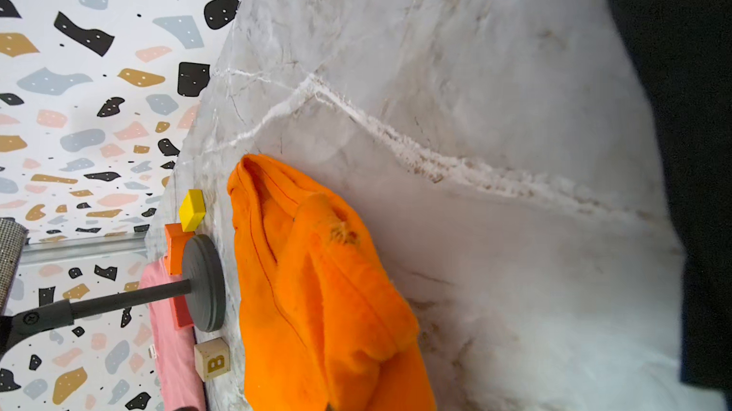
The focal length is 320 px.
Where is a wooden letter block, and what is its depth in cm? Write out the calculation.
Position in the image: (211, 358)
Edge pixels: (206, 341), (218, 375)
Size in pixels = √((218 - 206)² + (375 - 341)²) = 36 px
Physical size ≈ 3.9 cm
Distance = focal length × physical size / size in pixels = 320 × 3.9 / 36 = 34.7 cm
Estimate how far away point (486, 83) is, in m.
0.122
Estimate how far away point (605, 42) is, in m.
0.095
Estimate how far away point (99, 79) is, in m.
0.334
